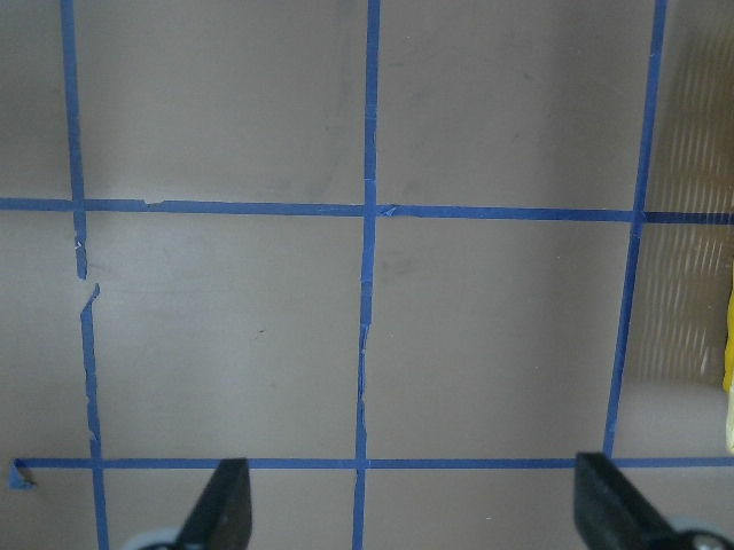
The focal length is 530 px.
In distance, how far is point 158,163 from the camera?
444mm

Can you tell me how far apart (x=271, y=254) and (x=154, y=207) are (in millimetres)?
106

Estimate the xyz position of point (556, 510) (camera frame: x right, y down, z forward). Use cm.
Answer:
(18.1, 23.7, 52.5)

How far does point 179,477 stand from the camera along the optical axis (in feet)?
1.640

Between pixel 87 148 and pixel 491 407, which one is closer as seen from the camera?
pixel 87 148

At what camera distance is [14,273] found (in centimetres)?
45.6

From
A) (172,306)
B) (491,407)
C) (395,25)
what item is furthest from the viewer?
(491,407)

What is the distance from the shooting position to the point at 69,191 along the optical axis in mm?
445

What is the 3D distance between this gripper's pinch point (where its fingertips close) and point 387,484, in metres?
0.380

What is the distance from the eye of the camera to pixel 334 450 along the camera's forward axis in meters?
0.501

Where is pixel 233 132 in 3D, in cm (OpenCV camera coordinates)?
(-11.7, -11.6, 44.1)

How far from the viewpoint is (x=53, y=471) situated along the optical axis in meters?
0.494

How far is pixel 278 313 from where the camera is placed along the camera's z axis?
1.553 feet

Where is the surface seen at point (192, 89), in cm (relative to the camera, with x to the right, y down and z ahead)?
(-14.9, -14.9, 43.3)

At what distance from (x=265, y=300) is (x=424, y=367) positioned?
15.7cm

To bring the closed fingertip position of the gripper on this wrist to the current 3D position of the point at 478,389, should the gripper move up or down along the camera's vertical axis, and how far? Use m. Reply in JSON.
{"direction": "down", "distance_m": 0.050}

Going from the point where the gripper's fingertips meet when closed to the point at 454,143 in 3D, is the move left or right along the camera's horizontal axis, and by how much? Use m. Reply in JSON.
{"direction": "right", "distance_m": 0.058}

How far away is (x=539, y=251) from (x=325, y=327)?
0.668 ft

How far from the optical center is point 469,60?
1.440 feet

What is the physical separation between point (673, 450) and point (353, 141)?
428mm

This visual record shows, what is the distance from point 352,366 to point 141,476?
22.6 cm

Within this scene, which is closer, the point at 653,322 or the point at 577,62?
the point at 577,62

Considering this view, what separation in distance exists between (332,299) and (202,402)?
154 millimetres

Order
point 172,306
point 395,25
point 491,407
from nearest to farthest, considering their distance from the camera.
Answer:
point 395,25 < point 172,306 < point 491,407

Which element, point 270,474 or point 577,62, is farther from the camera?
point 270,474

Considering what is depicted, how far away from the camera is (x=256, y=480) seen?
0.504m

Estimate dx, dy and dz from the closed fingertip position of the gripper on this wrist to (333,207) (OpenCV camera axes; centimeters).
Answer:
(-4.6, -11.5, 29.8)
